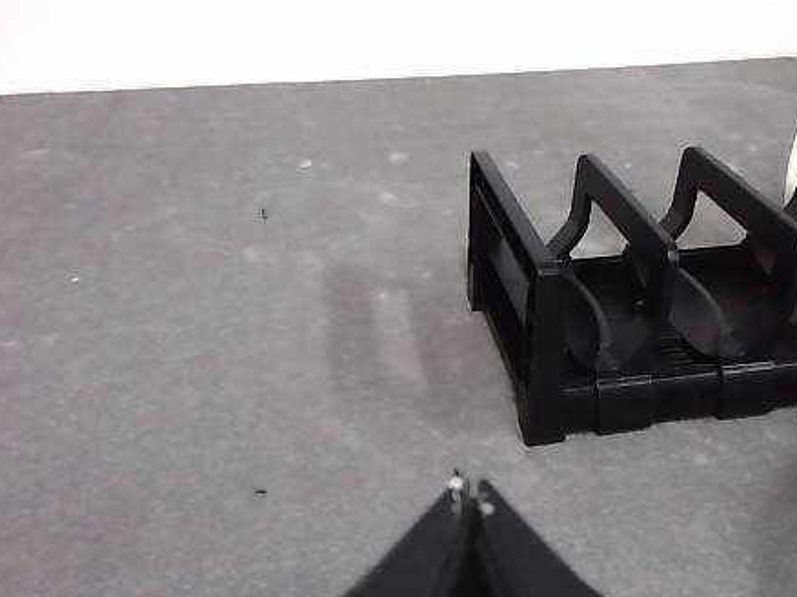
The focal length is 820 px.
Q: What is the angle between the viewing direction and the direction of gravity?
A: 60 deg
